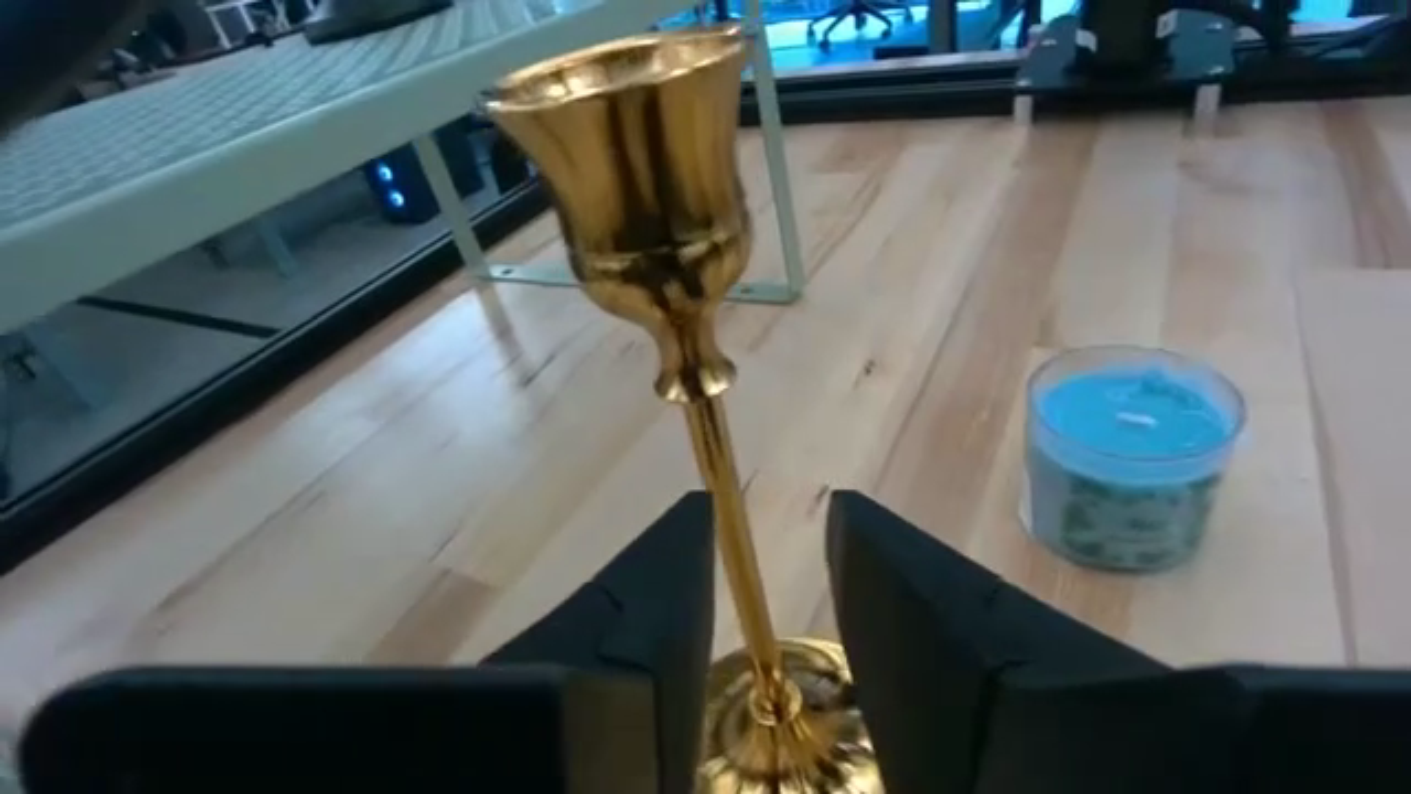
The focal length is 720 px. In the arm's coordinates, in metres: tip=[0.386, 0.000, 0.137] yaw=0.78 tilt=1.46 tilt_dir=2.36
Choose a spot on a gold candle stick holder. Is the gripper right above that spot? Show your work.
Gold candle stick holder: pixel (620, 113)
Going straight down, the gripper lands at: (776, 529)
Error right in the picture ≈ -0.014 m
Error up in the picture ≈ -0.010 m (measured parallel to the ground, though from here the point appears above the landing spot)
Picture right, in the arm's axes = (cos(yaw), sin(yaw)) = (cos(0.78), sin(0.78)) = (0.711, 0.703)
Picture up, in the arm's axes = (-sin(yaw), cos(yaw)) = (-0.703, 0.711)
Move = error right * picture right + error up * picture up = -0.014 * (0.711, 0.703) + (-0.010) * (-0.703, 0.711) = (-0.003, -0.017) m
Goal = tip + move = (0.386, 0.000) + (-0.003, -0.017) = (0.383, -0.017) m
Distance to move = sqrt((-0.003)^2 + (-0.017)^2) = 0.017 m
Lined up (within 0.02 m)? 0.017 < 0.02, so yes
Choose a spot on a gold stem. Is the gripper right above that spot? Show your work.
Gold stem: pixel (702, 411)
Going straight down, the gripper lands at: (776, 529)
Error right in the picture ≈ -0.010 m
Error up in the picture ≈ 0.001 m
Picture right, in the arm's axes = (cos(yaw), sin(yaw)) = (cos(0.78), sin(0.78)) = (0.711, 0.703)
Picture up, in the arm's axes = (-sin(yaw), cos(yaw)) = (-0.703, 0.711)
Move = error right * picture right + error up * picture up = -0.010 * (0.711, 0.703) + 0.001 * (-0.703, 0.711) = (-0.008, -0.006) m
Goal = tip + move = (0.386, 0.000) + (-0.008, -0.006) = (0.378, -0.006) m
Distance to move = sqrt((-0.008)^2 + (-0.006)^2) = 0.010 m
Lined up (within 0.02 m)? 0.010 < 0.02, so yes
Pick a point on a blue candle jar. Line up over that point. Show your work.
Blue candle jar: pixel (1134, 409)
Going straight down, the gripper lands at: (776, 529)
Error right in the picture ≈ 0.101 m
Error up in the picture ≈ 0.079 m
Picture right, in the arm's axes = (cos(yaw), sin(yaw)) = (cos(0.78), sin(0.78)) = (0.711, 0.703)
Picture up, in the arm's axes = (-sin(yaw), cos(yaw)) = (-0.703, 0.711)
Move = error right * picture right + error up * picture up = 0.101 * (0.711, 0.703) + 0.079 * (-0.703, 0.711) = (0.016, 0.127) m
Goal = tip + move = (0.386, 0.000) + (0.016, 0.127) = (0.402, 0.127) m
Distance to move = sqrt(0.016^2 + 0.127^2) = 0.128 m
Lined up already (within 0.02 m)? 0.128 >= 0.02, so no
